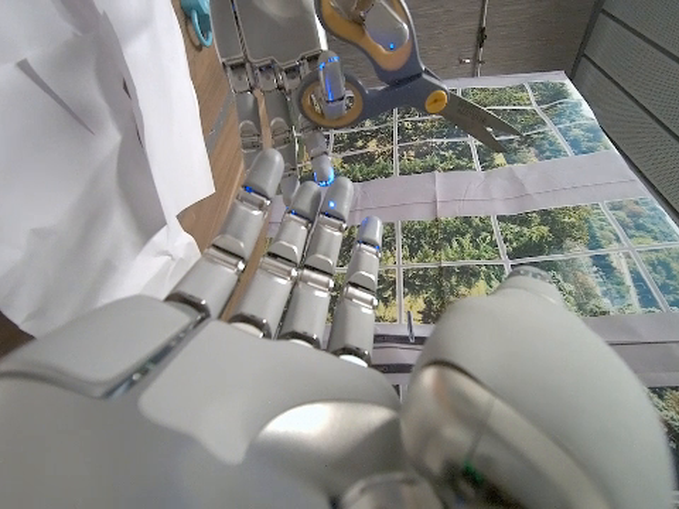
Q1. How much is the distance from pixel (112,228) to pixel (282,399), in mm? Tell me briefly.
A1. Pixel (112,228) and pixel (282,399) are 321mm apart.

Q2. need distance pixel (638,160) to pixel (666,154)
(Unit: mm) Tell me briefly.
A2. The distance from pixel (638,160) to pixel (666,154) is 135mm.

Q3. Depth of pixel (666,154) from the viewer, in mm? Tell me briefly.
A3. The depth of pixel (666,154) is 1331mm.

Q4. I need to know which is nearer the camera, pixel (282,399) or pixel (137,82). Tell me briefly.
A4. In the depth comparison of pixel (282,399) and pixel (137,82), the closer one is pixel (282,399).

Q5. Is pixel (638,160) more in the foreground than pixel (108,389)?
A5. no

